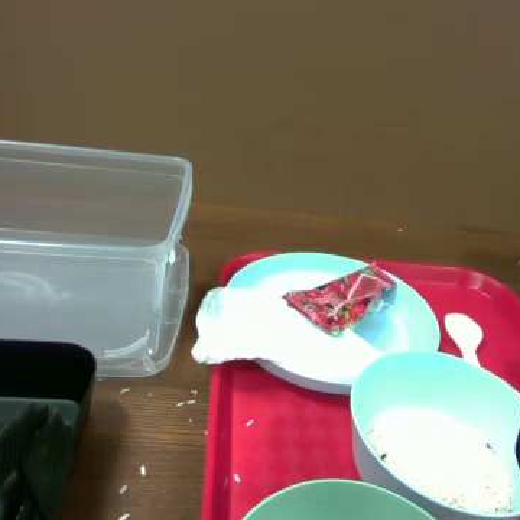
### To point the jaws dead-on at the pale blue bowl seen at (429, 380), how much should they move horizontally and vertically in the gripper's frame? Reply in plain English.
Move 9.4 cm to the right and 14.5 cm down.

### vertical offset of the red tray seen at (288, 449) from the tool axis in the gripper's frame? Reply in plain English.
The up/down move of the end effector in its own frame that lines it up with the red tray seen at (288, 449) is 16.4 cm down.

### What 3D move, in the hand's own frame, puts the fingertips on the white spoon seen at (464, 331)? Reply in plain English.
In the end effector's own frame, reaching the white spoon seen at (464, 331) takes a move of 15.3 cm to the right, 17.0 cm down and 28.2 cm forward.

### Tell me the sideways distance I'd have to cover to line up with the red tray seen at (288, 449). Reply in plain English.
Close to 0.4 cm to the left.

